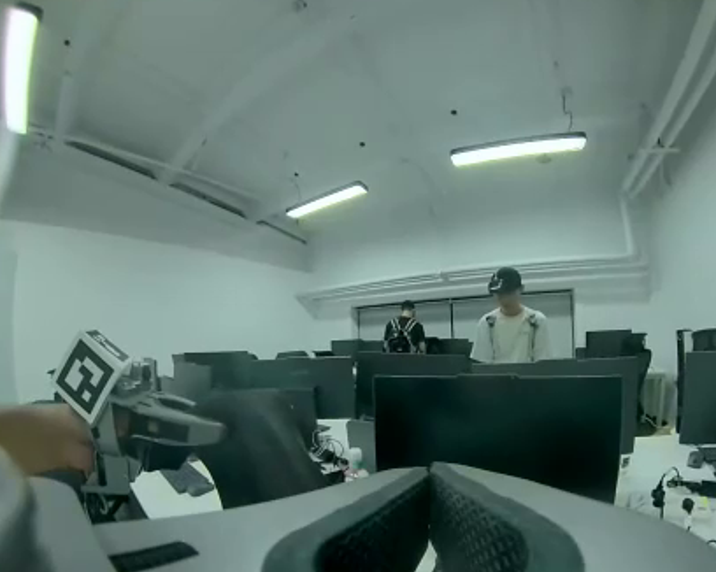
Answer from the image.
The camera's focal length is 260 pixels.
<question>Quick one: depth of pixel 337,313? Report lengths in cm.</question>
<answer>Somewhere near 475.0 cm.</answer>
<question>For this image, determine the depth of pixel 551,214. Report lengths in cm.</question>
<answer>About 276.6 cm.</answer>
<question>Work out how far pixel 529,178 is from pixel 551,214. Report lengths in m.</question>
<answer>Best guess: 0.608 m.</answer>
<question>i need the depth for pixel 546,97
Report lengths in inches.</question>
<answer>The depth is 72.7 in.</answer>
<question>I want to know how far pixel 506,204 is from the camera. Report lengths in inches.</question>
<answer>The camera is 123.3 in from pixel 506,204.</answer>
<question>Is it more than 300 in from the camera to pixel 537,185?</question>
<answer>No.</answer>
